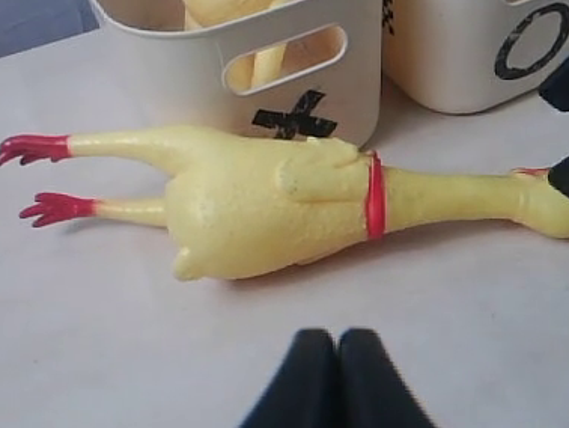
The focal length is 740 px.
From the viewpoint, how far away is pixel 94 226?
509 mm

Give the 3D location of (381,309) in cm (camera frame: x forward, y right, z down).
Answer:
(43.3, 5.7, 5.6)

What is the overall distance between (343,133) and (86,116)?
218 millimetres

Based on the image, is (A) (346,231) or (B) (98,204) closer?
(A) (346,231)

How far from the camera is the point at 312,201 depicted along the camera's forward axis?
407mm

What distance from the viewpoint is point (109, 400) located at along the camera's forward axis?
1.369 ft

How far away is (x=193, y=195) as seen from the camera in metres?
0.412

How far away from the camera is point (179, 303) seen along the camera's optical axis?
17.93 inches

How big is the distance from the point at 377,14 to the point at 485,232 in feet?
0.500

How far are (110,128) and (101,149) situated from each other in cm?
14.8

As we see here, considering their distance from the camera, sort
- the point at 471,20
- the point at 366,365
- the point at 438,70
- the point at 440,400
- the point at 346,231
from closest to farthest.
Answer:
1. the point at 366,365
2. the point at 440,400
3. the point at 346,231
4. the point at 471,20
5. the point at 438,70

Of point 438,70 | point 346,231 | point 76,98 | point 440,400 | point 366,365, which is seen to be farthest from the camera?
point 76,98

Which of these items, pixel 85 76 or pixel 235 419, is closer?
pixel 235 419

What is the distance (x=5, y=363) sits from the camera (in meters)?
0.442

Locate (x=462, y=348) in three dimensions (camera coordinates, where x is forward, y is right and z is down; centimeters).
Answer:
(40.9, 9.9, 7.5)

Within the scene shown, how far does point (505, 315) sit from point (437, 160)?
134 millimetres

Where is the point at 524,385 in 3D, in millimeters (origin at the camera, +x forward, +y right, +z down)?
(390, 127, 90)

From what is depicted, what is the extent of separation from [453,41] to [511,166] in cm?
9.4

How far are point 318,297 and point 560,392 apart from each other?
5.68 inches

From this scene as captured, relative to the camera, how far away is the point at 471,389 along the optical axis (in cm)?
39.2

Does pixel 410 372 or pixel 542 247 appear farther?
pixel 542 247

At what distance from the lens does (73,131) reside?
0.581m

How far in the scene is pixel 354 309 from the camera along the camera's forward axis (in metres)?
0.436
